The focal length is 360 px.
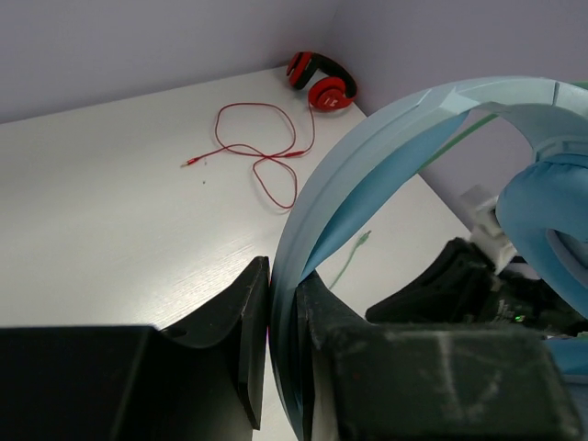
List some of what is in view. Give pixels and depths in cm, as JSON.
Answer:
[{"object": "table", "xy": [211, 234], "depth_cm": 59.2}]

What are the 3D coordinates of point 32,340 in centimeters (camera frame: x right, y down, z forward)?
(-2.5, 1.1, 3.3)

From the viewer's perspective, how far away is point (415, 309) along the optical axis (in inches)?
14.36

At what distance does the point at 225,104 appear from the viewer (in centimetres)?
75.3

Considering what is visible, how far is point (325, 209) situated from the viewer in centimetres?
11.2

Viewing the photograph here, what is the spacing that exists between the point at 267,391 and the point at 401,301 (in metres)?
0.250

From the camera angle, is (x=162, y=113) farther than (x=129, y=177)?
Yes

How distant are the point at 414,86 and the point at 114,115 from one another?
623 millimetres

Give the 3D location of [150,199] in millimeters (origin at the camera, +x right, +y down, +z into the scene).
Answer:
(-239, -42, 584)

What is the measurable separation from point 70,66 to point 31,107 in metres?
0.094

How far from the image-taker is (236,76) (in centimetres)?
80.9

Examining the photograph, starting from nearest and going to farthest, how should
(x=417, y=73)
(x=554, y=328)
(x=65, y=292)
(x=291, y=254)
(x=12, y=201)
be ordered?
1. (x=291, y=254)
2. (x=554, y=328)
3. (x=65, y=292)
4. (x=12, y=201)
5. (x=417, y=73)

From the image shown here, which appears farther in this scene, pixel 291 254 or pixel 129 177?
pixel 129 177

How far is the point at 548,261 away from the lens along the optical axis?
0.516 feet

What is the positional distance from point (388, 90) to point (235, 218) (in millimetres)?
503

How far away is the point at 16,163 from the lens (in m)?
0.538

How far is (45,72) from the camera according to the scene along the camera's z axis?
54.7cm

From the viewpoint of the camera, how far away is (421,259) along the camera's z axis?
28.55 inches
